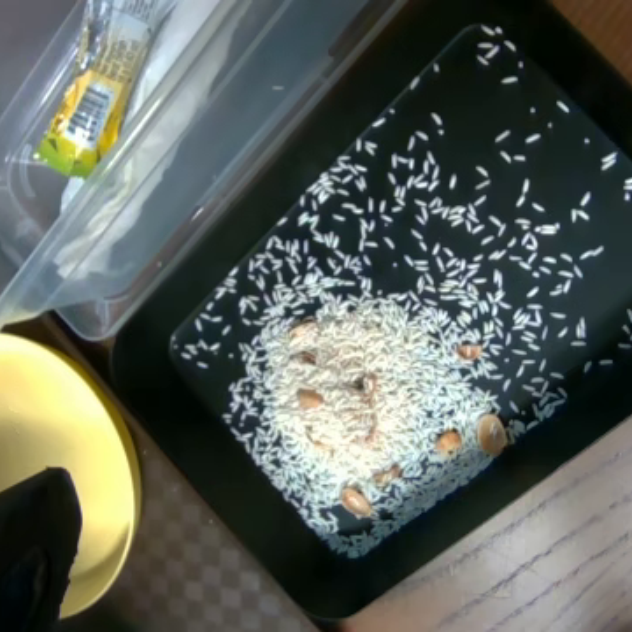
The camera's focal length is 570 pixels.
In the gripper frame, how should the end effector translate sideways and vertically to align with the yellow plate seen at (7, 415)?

left: 224 millimeters, down: 141 millimeters

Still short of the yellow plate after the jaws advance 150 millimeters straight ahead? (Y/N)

Y

